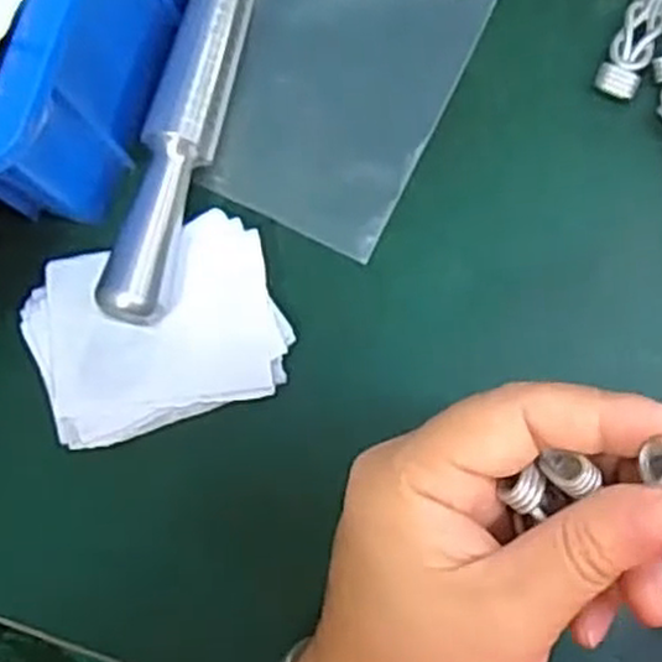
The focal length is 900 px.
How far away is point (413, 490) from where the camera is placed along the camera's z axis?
0.203 metres

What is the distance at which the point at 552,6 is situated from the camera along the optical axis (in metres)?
0.334

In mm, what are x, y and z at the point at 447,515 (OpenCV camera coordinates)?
(27, 43, 204)

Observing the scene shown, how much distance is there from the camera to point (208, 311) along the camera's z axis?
0.320 meters

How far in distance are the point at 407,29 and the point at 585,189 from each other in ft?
0.295

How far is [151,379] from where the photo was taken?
1.043ft

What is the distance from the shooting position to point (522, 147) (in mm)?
326

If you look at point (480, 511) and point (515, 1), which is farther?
point (515, 1)

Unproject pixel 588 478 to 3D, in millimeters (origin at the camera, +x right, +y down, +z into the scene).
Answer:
(60, 34, 200)

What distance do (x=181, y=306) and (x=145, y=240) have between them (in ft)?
0.083

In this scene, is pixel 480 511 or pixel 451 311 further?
pixel 451 311

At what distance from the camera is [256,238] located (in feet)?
1.056

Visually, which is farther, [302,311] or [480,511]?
[302,311]

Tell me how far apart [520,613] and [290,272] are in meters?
0.166

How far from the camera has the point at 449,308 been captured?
31.5cm

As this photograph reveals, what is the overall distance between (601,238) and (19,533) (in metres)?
0.227

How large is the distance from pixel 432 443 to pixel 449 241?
130mm

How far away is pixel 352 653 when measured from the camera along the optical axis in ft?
0.676

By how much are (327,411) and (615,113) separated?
149 mm

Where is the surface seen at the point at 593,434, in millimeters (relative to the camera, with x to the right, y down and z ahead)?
(60, 24, 199)

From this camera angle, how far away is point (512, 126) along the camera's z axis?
328mm
